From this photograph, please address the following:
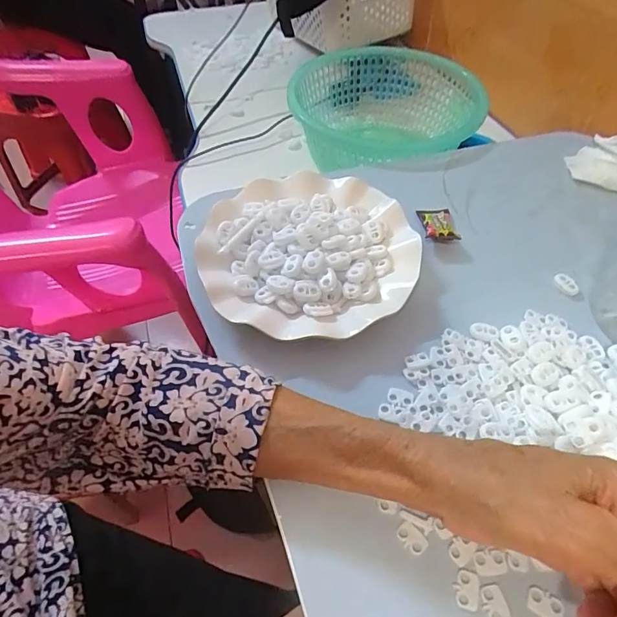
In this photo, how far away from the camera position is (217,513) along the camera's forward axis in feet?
3.105

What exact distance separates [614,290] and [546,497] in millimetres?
254

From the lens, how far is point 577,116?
53.8 cm

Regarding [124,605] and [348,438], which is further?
[124,605]

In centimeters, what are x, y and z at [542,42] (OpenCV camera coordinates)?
(42.1, -47.8, 78.5)

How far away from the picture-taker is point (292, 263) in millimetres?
353

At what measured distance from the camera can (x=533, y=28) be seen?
2.529 feet

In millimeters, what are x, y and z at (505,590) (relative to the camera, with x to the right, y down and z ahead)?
(108, 155, 240)

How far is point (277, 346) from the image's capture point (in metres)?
0.321

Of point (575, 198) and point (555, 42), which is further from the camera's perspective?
point (555, 42)

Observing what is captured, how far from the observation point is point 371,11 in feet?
2.515

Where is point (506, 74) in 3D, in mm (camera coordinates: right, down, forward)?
(373, -441, 822)

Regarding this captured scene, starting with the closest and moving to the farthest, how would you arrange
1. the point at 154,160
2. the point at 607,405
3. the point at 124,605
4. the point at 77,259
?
the point at 607,405, the point at 124,605, the point at 77,259, the point at 154,160

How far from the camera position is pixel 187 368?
0.887 ft

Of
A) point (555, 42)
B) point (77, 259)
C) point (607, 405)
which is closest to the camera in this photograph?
point (607, 405)

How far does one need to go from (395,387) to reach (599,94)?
1.491 feet

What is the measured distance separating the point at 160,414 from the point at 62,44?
1548mm

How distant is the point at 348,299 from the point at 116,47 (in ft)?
6.367

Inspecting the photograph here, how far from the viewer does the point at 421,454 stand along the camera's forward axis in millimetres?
217

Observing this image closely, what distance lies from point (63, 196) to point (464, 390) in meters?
1.069

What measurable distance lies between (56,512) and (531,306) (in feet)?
1.447

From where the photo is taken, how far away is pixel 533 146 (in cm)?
49.9
